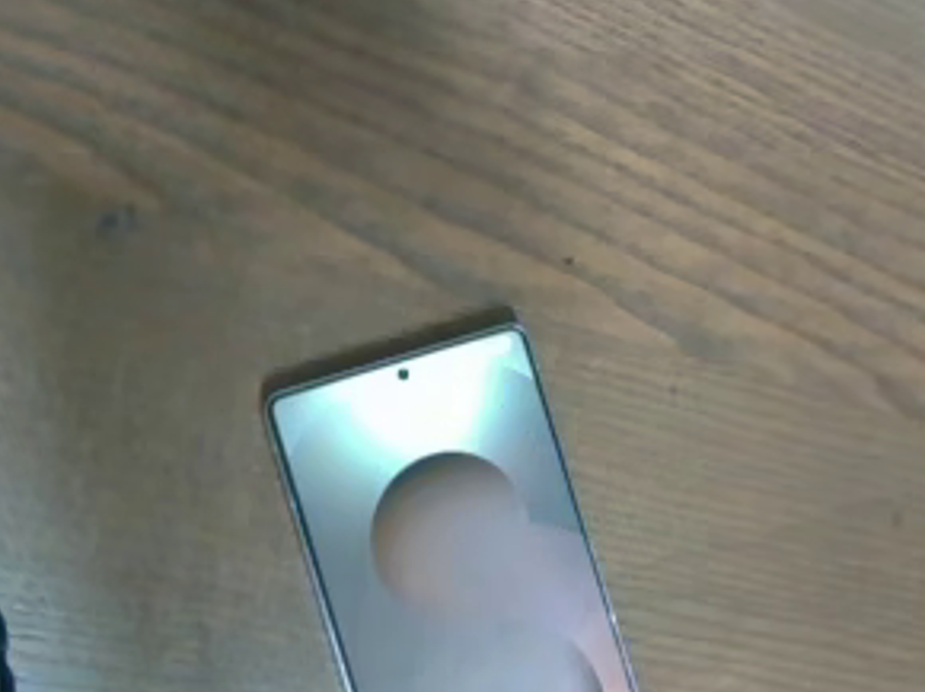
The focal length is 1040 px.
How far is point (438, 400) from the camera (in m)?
0.288
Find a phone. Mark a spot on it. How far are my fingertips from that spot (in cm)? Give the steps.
Where the fingertips would meet: pixel (502, 686), depth ≈ 9.5 cm
Phone: pixel (464, 604), depth ≈ 28.4 cm
Forward = object depth - fingertip depth = 28.4 - 9.5 = 18.9 cm
Right of the fingertips ≈ -1.2 cm
Down from the fingertips ≈ 4.4 cm
Straight-line distance = √(forward² + right² + down²) = √(18.9² + (-1.2)² + 4.4²) = 19.4 cm
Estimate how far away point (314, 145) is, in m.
0.296
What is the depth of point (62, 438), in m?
0.258
